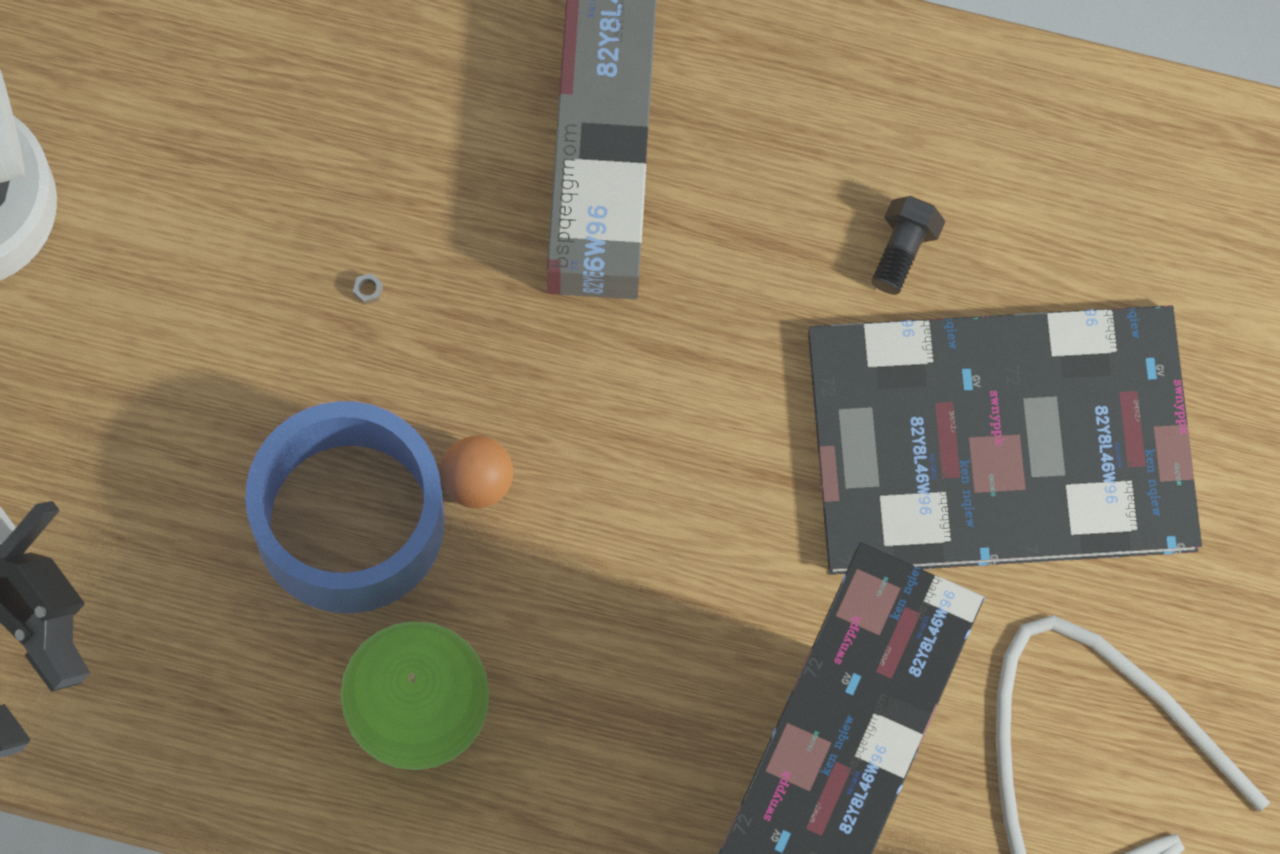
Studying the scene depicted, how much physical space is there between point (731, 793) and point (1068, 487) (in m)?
0.221

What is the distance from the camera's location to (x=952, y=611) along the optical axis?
4.648 feet

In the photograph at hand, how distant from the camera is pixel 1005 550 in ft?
5.333

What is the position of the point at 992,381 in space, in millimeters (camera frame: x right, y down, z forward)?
(172, -22, 1650)

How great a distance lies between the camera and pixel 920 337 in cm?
165.6

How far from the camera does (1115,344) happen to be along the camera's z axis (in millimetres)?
1657

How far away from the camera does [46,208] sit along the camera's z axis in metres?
1.649

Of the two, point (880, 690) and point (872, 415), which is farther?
point (872, 415)

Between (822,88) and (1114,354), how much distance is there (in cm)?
20.1

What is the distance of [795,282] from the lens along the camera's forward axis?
1675 millimetres

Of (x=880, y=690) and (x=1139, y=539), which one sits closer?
(x=880, y=690)

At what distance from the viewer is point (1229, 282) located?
168.0 cm

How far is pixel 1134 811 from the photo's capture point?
5.256 ft

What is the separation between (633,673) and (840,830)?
24.7 centimetres

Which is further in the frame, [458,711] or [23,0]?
[23,0]

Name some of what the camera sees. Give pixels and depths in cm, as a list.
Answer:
- bolt (905, 240): 166.1 cm

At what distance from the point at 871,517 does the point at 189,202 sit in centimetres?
37.3

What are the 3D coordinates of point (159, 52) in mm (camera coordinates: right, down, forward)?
(-242, -188, 1703)
